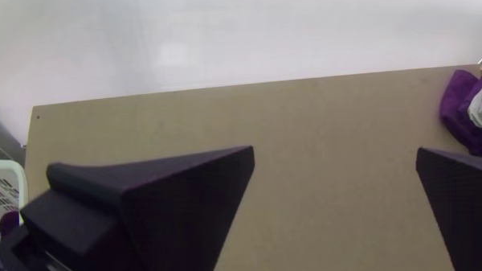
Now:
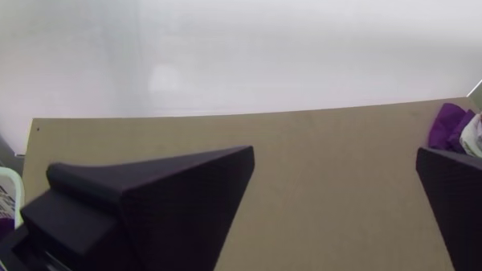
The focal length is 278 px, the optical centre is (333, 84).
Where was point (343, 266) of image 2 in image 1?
[353, 241]
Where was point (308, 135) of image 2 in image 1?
[315, 105]
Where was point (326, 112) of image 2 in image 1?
[334, 80]
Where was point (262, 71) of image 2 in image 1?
[267, 40]
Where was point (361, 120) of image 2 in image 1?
[370, 88]
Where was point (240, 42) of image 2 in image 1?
[243, 12]
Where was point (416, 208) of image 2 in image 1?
hidden
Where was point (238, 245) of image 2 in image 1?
[245, 222]
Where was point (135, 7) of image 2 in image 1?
out of view
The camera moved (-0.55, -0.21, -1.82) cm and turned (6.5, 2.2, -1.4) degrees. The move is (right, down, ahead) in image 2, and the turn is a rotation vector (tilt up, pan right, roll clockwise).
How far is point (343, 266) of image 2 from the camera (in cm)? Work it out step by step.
Same point in image 1: (353, 241)
Lens distortion: too large to triangulate
Depth ≈ 38.1 cm
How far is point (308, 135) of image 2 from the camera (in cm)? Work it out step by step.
Same point in image 1: (315, 105)
Lens distortion: small
Corrected for the turn = (315, 105) rotated by (-6.5, -2.2, 1.4) degrees = (303, 137)
Disparity in x = 303 - 308 = -5 px, too small to triangulate
Depth ≈ 54.6 cm
